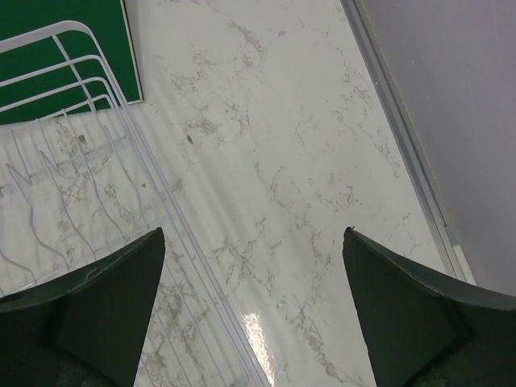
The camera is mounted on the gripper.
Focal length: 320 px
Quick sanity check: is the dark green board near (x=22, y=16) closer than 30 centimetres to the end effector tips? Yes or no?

No

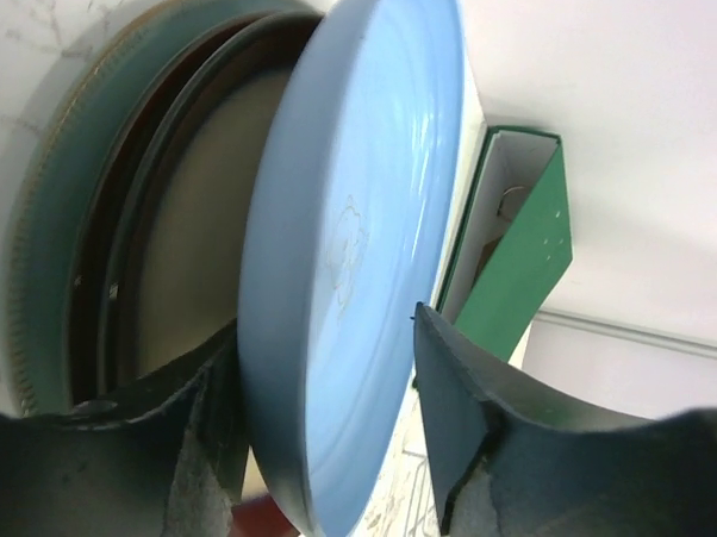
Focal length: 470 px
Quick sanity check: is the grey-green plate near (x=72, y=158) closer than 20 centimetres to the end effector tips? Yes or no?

Yes

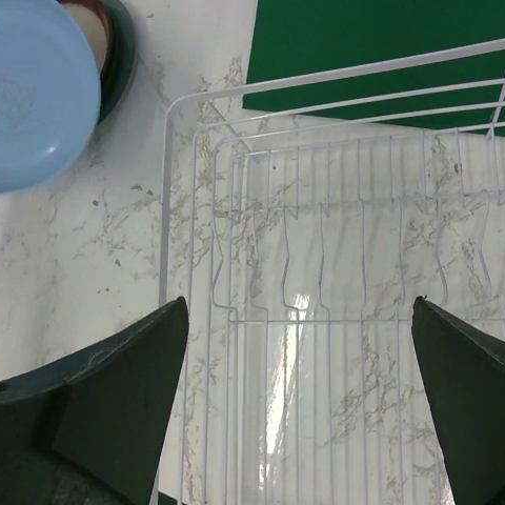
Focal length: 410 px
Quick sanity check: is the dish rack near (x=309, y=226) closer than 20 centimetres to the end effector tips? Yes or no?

No

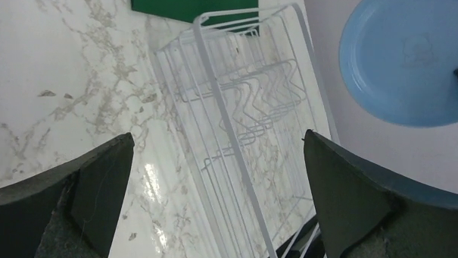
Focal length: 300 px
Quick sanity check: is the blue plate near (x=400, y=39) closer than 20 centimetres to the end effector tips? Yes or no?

No

